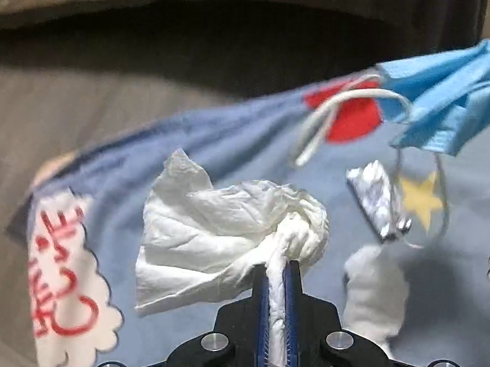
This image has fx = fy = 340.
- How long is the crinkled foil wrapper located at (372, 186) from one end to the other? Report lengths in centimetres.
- About 6.1 centimeters, I think.
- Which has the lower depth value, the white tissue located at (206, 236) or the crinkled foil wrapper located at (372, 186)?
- Should be the white tissue.
